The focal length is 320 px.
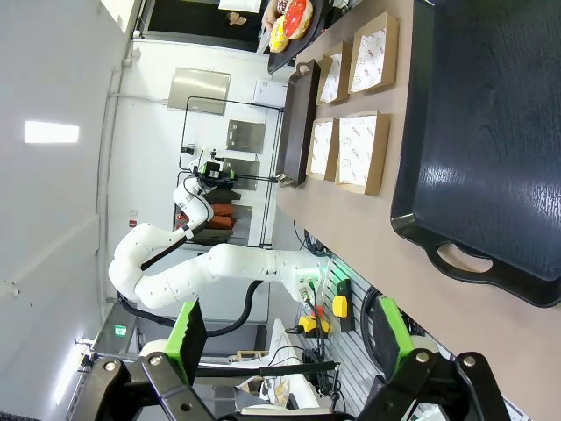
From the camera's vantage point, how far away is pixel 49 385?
6.810ft

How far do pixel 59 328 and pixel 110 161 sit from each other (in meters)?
2.392

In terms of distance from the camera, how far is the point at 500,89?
0.270 meters

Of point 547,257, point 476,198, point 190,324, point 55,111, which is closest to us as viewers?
point 190,324

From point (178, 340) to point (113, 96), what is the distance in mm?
4472

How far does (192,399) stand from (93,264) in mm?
4308

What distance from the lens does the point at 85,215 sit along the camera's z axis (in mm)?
3247

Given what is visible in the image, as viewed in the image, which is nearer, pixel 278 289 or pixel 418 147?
pixel 418 147

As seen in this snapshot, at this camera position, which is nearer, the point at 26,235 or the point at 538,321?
the point at 538,321

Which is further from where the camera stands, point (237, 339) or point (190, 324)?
point (237, 339)

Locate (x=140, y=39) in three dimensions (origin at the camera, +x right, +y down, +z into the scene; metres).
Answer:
(-2.002, -2.519, 3.736)

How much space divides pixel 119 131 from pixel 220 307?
9.718 feet

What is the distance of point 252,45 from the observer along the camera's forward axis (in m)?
4.114

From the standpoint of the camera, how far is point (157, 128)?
4021 mm

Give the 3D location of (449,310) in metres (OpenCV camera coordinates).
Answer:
(0.206, 0.114, 0.341)

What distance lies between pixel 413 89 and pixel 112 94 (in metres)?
4.225

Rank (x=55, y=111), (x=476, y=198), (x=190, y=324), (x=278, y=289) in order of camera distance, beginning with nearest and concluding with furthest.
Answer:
(x=190, y=324)
(x=476, y=198)
(x=55, y=111)
(x=278, y=289)

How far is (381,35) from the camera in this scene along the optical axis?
0.494m

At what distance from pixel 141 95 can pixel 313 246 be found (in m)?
3.876

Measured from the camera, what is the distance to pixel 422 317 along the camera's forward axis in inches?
15.27

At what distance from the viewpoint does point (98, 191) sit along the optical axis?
365.2 centimetres

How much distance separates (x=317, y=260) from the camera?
108.1 cm

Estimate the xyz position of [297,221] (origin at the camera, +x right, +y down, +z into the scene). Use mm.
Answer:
(48, 13, 943)
